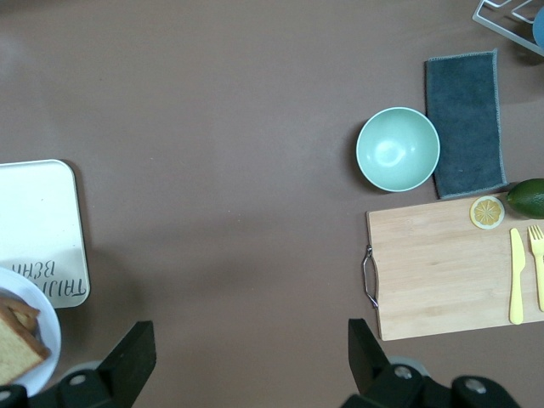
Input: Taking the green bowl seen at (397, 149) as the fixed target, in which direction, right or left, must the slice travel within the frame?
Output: Right.
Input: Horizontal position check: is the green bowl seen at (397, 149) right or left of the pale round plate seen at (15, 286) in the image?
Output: Right.
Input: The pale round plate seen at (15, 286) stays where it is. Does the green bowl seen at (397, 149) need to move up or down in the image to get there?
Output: Down.
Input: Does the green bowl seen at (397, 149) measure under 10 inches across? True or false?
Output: True.
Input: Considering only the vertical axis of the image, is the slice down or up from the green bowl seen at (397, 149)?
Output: Down.
